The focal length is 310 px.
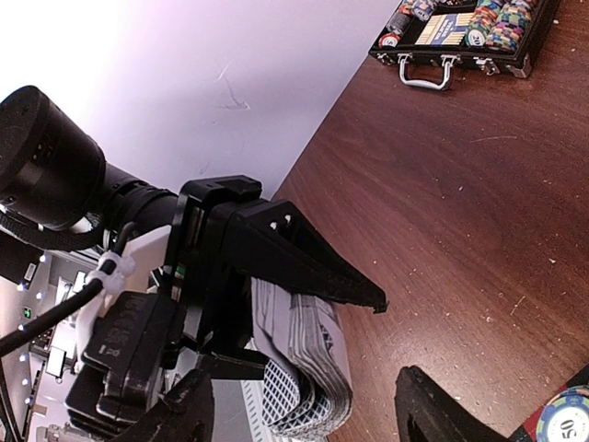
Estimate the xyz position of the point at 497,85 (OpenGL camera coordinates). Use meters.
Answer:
(0.220, 0.147, -0.276)

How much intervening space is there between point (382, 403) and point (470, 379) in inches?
3.69

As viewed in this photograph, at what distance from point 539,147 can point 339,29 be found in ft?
1.56

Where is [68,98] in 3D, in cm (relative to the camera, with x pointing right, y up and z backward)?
(-47.3, 24.5, -49.0)

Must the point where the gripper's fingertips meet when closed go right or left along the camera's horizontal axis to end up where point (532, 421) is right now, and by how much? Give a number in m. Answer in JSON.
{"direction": "right", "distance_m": 0.161}

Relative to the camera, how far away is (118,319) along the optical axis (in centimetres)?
8.2

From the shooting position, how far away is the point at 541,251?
7.56 inches

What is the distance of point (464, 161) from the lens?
288 millimetres

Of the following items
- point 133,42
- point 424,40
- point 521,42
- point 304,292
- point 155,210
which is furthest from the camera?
point 133,42

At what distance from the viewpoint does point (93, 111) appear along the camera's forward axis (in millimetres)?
522

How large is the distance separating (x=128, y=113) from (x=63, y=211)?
1.716 feet

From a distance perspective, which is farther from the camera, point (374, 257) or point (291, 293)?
point (374, 257)

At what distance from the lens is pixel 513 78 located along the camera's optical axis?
10.16 inches

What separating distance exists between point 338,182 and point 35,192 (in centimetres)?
40.7

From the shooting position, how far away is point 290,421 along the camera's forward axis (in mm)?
102

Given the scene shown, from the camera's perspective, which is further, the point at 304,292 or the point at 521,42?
the point at 521,42

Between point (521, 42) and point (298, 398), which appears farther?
point (521, 42)

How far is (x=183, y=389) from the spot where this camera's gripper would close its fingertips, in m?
0.04

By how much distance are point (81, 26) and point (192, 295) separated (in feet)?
2.02

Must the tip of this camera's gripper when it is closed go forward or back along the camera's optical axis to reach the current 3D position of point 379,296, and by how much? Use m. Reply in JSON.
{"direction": "forward", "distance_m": 0.048}

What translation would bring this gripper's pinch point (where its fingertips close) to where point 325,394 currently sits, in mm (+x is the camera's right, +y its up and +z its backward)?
(8, -8, -6)

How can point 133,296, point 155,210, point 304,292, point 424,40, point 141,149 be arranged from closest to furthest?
1. point 133,296
2. point 304,292
3. point 155,210
4. point 424,40
5. point 141,149

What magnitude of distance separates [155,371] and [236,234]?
63 millimetres

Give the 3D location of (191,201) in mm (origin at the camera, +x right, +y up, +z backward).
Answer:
(-46, 7, -129)

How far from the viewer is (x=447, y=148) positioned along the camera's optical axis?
312 mm

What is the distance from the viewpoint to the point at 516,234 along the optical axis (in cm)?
21.6

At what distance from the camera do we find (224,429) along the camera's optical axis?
45.0cm
